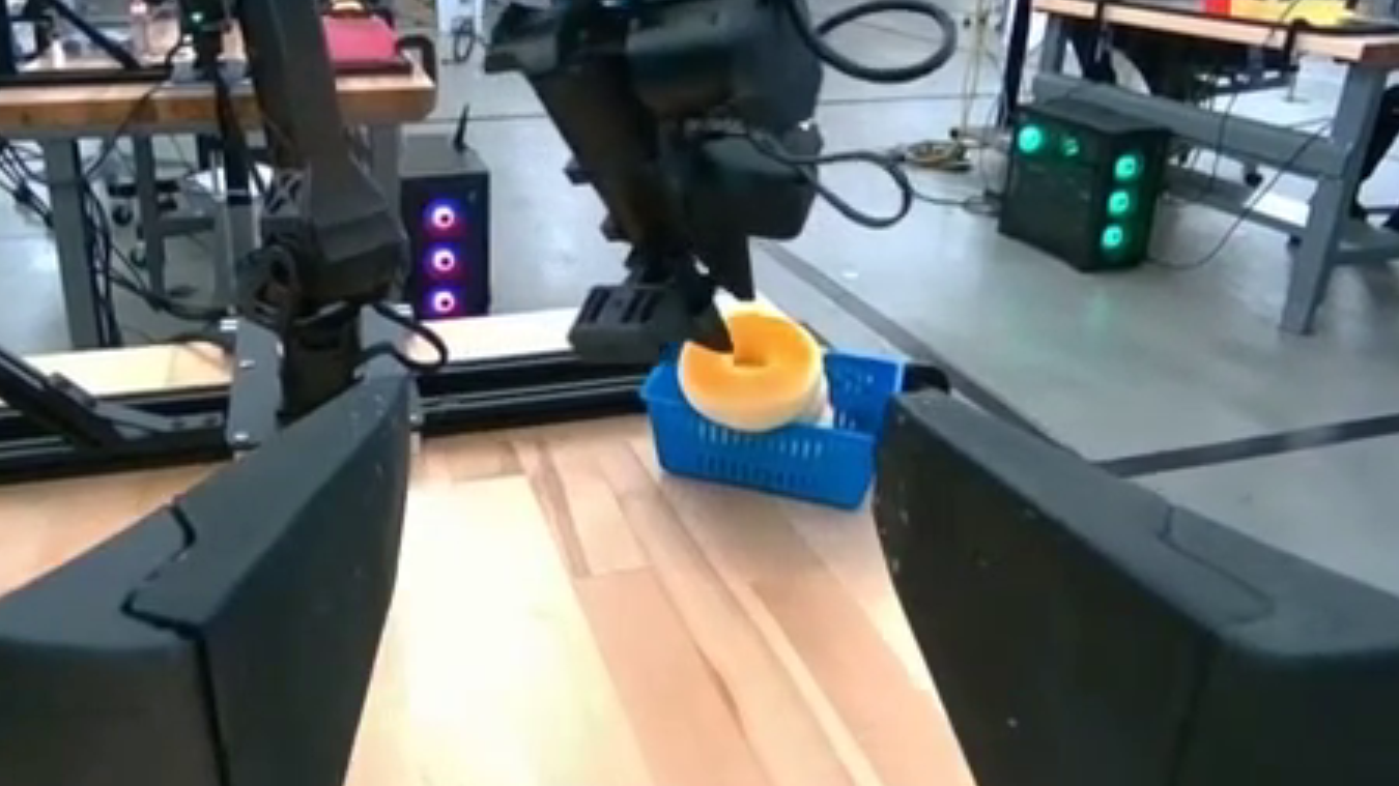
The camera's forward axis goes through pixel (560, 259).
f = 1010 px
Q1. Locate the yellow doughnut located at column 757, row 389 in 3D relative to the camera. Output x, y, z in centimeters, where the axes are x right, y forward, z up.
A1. (12.2, 61.0, -8.5)

